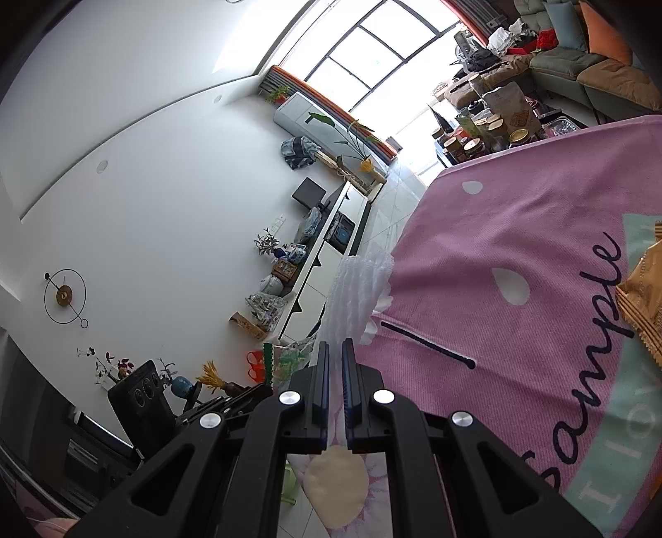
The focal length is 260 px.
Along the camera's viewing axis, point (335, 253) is 2.2 m out.
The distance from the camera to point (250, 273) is 2.1 m.
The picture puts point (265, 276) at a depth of 2.2 m.
